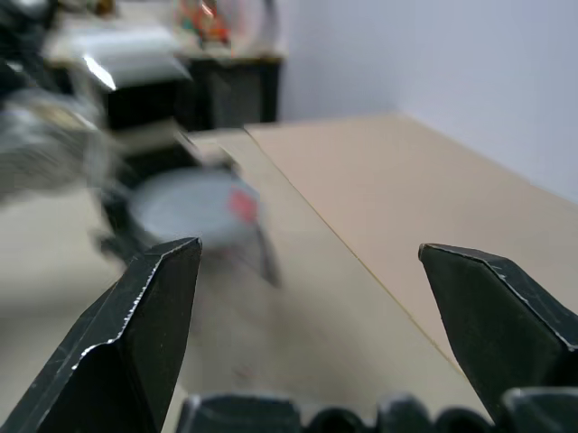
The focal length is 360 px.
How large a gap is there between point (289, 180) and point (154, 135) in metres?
0.390

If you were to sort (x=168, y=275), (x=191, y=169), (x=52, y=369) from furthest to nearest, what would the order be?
(x=191, y=169) > (x=168, y=275) > (x=52, y=369)

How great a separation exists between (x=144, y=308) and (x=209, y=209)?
2.93 inches

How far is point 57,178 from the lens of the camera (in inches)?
9.54

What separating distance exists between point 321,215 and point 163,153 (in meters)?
0.325

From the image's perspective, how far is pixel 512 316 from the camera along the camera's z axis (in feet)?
0.218

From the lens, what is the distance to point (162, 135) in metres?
0.186

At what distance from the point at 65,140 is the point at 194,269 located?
19.2cm

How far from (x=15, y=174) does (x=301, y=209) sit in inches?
13.33

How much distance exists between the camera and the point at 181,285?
84mm

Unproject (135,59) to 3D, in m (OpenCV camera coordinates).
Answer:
(-0.064, -0.067, 0.153)

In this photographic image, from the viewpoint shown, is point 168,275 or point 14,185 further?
point 14,185

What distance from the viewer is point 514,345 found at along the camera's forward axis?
0.217 ft

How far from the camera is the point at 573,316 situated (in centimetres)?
6.1

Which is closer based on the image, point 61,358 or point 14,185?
point 61,358

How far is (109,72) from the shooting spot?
0.149m

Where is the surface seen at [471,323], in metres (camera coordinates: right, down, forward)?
(0.042, 0.024, 0.079)

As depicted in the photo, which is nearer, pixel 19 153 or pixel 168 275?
pixel 168 275

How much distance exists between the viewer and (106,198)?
6.82 inches

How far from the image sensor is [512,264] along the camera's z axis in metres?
0.074

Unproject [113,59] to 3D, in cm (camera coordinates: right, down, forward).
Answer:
(-7.2, -6.6, 15.0)

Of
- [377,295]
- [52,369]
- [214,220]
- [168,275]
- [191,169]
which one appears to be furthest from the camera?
[377,295]
